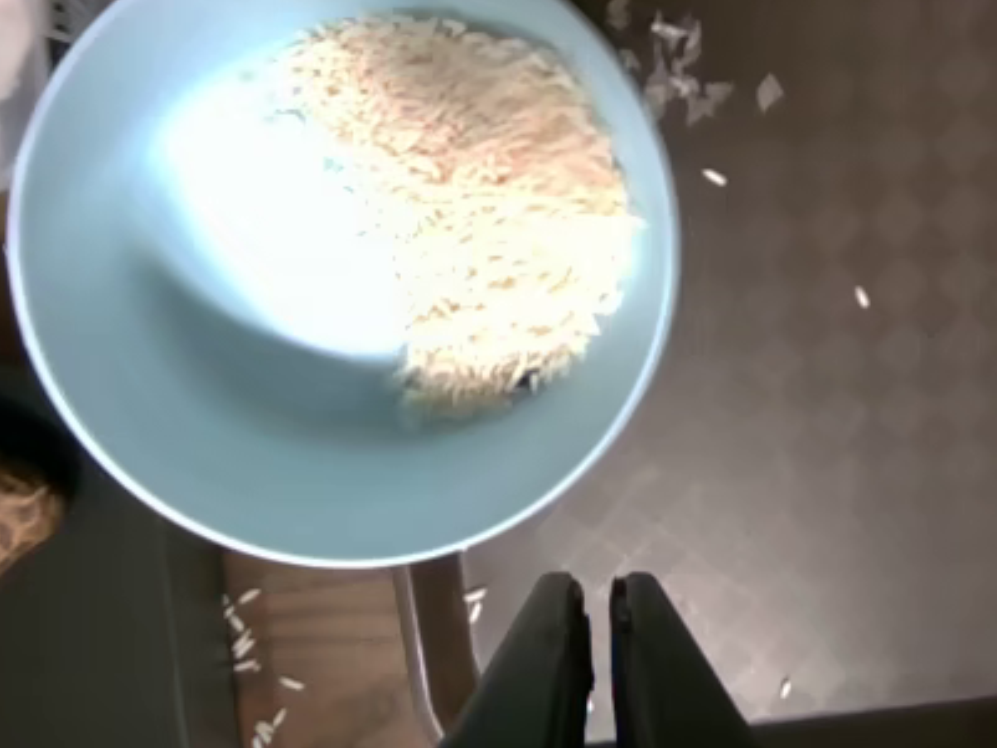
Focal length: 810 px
is the brown tray at (993, 498) on the gripper's right side -> yes
Compute the distance along the gripper's forward axis from the finger tips to the brown tray at (993, 498). -> Still 11.3cm.
If the gripper moves 17cm in the direction it points, is it still short of the pale bluish-white bowl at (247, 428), or not? -> no
Relative to my gripper, is the pale bluish-white bowl on the left or the right? -> Should be left.
